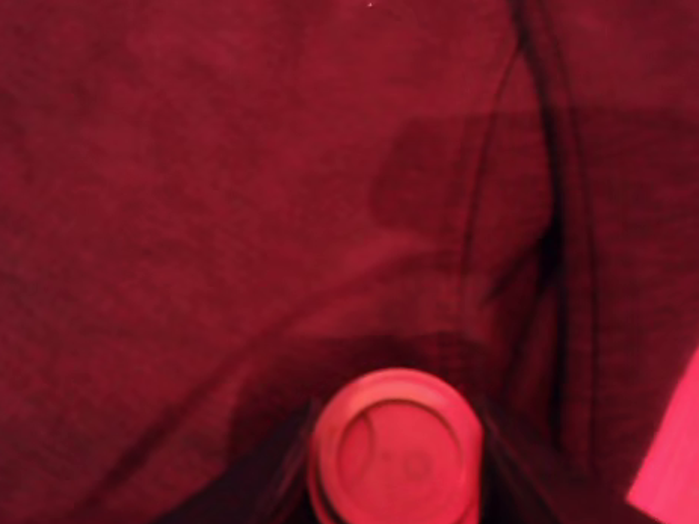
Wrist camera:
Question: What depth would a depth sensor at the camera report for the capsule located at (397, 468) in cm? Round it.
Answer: It's 11cm away.

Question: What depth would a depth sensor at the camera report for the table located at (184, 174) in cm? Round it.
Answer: It's 17cm away.

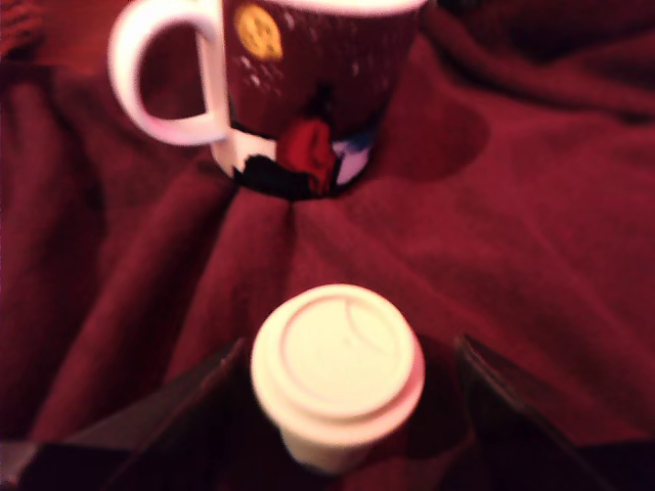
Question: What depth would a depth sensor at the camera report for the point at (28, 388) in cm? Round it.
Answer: It's 11cm away.

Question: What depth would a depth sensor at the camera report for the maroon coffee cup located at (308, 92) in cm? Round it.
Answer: It's 15cm away.

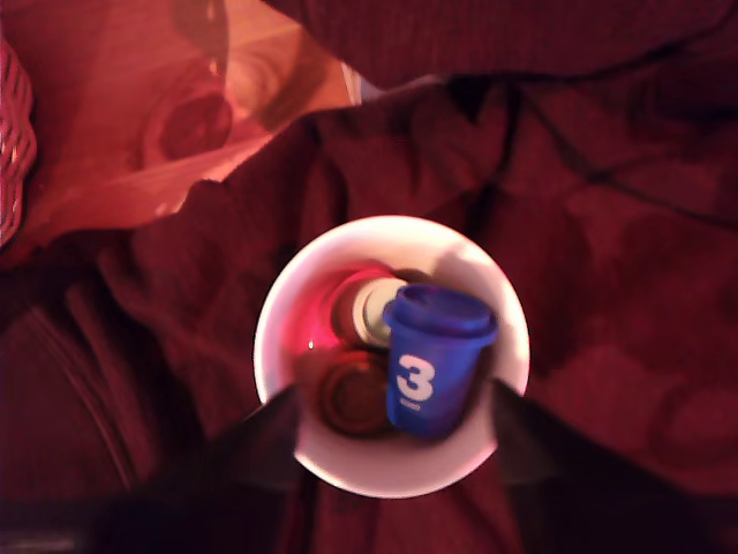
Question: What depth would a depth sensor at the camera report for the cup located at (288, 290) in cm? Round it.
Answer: It's 15cm away.

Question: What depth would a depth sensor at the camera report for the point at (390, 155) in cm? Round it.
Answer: It's 23cm away.

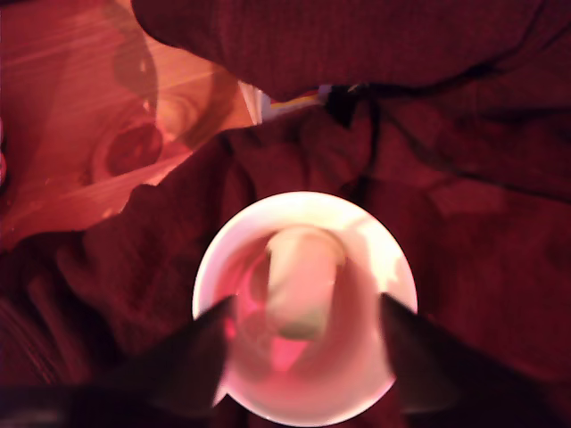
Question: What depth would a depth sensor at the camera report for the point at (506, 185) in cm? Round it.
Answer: It's 25cm away.

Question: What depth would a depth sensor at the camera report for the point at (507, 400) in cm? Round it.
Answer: It's 6cm away.

